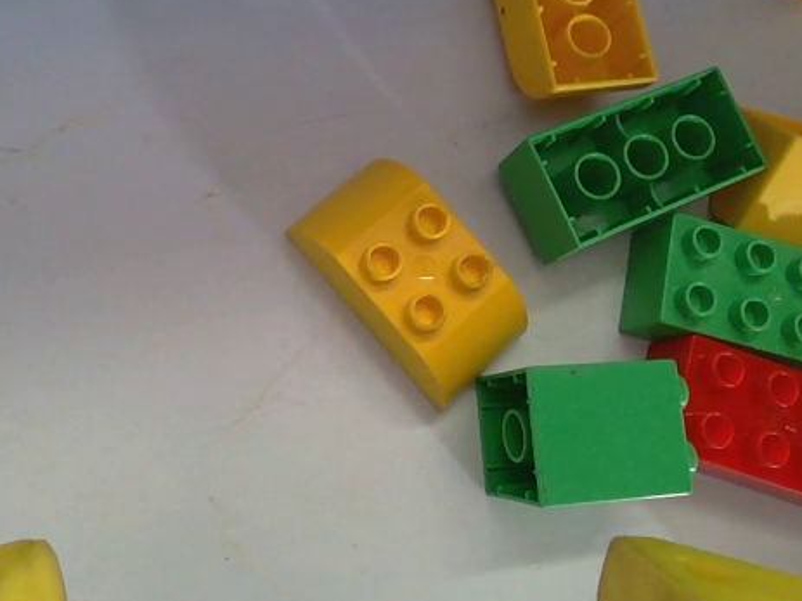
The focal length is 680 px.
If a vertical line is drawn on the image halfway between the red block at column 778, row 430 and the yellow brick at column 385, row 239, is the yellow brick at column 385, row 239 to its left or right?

left

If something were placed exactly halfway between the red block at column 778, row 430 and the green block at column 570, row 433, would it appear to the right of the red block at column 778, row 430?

no

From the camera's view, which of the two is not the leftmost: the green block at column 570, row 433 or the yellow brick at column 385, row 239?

the green block

